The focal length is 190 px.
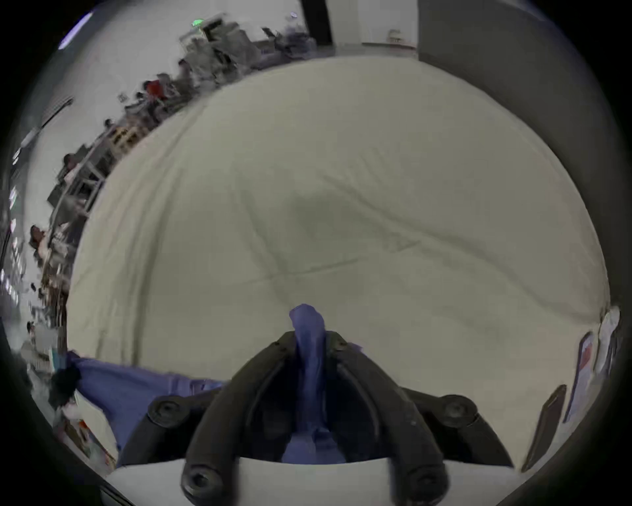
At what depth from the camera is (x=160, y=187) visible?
292 millimetres

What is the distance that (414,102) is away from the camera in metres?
0.289
